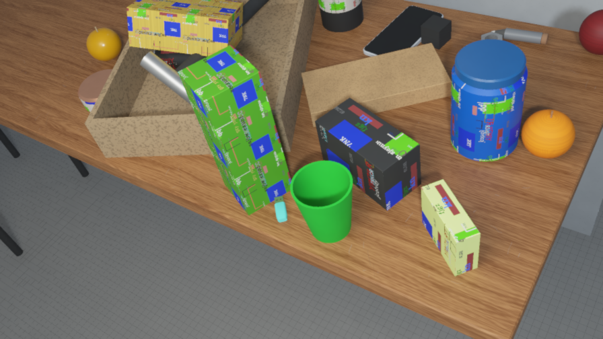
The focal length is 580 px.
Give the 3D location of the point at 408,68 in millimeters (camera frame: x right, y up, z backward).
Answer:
(164, 154, -890)

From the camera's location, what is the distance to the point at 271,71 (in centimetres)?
98.7

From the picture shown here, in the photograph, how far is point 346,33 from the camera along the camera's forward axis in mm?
1027

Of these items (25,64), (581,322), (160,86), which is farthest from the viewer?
(581,322)

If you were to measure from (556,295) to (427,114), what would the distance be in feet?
3.292

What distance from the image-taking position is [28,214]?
2173 millimetres

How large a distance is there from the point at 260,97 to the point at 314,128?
21.5 centimetres

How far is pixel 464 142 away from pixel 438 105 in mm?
117

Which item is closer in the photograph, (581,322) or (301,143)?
(301,143)

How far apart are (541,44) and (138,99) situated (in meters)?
0.667

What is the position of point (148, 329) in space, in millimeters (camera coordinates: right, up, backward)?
(-462, -483, -1758)

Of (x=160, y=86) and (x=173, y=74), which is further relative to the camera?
(x=160, y=86)

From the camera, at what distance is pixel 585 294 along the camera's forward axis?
5.219 feet

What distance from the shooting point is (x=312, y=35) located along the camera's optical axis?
1.040m

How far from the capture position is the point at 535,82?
864mm

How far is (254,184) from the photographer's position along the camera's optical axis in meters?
0.758

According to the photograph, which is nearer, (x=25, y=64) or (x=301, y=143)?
(x=301, y=143)

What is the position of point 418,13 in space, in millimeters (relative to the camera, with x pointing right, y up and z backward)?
(205, 273, -1016)

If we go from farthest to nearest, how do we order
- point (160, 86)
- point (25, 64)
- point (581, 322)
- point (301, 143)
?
point (581, 322)
point (25, 64)
point (160, 86)
point (301, 143)

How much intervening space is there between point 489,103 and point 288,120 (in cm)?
28.7

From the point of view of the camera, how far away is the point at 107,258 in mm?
1968

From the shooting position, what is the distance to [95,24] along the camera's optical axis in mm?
1200

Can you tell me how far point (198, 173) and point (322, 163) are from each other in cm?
23.0
